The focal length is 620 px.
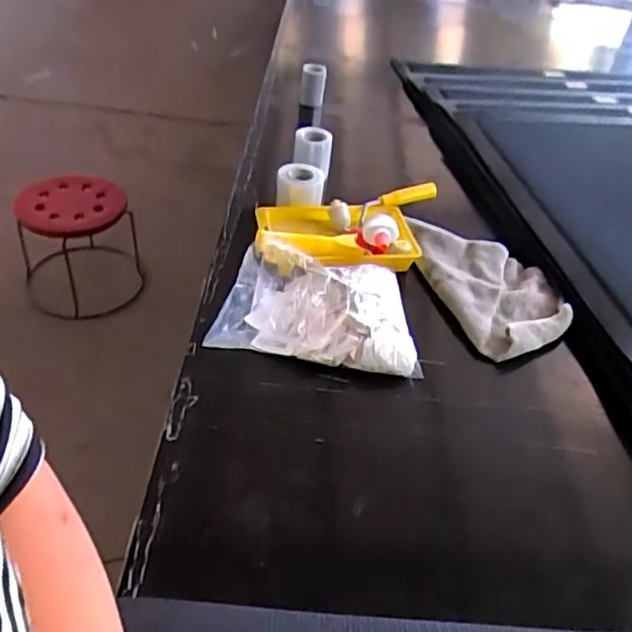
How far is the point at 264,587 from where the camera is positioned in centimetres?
53.0

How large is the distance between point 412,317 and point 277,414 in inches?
10.05

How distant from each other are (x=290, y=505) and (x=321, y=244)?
33.2 cm

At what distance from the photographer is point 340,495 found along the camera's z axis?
545 mm

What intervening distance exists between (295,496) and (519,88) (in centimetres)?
93.8

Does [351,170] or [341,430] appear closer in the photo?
[341,430]

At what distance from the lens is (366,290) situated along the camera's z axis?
68.8 cm

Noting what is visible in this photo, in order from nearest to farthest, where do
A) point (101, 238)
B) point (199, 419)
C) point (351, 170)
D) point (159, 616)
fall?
point (159, 616) < point (199, 419) < point (351, 170) < point (101, 238)

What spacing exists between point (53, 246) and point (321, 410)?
66.04 inches

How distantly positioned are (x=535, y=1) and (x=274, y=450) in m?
1.42

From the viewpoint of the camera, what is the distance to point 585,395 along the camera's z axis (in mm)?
665

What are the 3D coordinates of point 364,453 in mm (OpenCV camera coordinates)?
(45, 129, 580)

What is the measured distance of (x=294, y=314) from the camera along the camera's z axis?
0.68m

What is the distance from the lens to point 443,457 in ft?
1.85

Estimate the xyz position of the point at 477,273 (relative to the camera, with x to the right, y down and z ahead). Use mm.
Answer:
(211, -56, 809)

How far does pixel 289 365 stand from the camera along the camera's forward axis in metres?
0.66

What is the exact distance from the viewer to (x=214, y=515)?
542 mm

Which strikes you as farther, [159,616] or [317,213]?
[317,213]

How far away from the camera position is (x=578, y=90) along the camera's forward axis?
1223 millimetres

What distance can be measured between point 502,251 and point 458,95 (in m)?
0.46

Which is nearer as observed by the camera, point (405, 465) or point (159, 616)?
point (159, 616)

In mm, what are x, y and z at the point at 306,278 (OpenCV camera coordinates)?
(-12, -43, 720)

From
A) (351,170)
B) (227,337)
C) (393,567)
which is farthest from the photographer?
(351,170)
